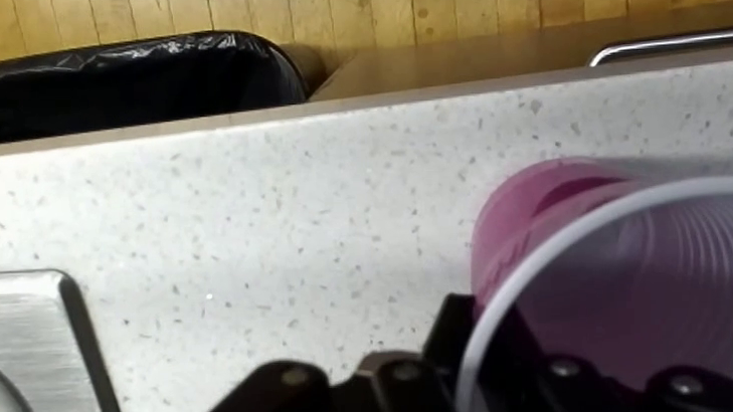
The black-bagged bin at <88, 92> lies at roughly 63.0 cm from the camera.
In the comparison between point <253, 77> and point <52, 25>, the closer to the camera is point <253, 77>.
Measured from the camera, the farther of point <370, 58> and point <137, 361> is point <370, 58>.
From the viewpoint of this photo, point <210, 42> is 61.2 cm away.
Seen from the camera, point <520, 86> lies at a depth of 24.1 cm.
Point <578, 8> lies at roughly 107.8 cm from the camera.
